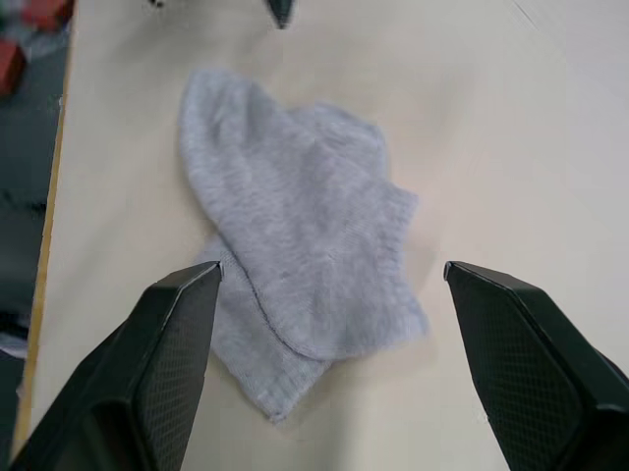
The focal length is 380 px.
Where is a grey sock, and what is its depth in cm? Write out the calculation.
Location: (313, 226)
Edge pixels: (229, 247), (364, 171)
Size in the image = sqrt((364 - 229)**2 + (247 - 171)**2) = 155 px
Physical size ~ 7.6 cm
Distance from the camera = focal length * physical size / size in the image = 380 * 7.6 / 155 = 18.6 cm
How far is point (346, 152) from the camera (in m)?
0.214
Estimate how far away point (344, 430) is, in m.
0.145
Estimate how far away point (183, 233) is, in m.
0.192
